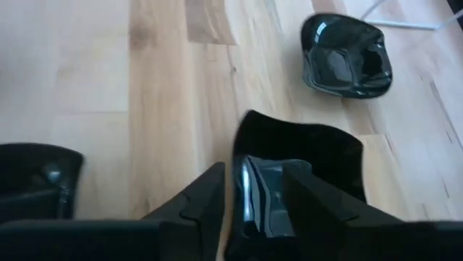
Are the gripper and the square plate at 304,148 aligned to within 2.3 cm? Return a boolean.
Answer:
false
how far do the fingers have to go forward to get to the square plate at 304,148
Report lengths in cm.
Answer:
3.8 cm
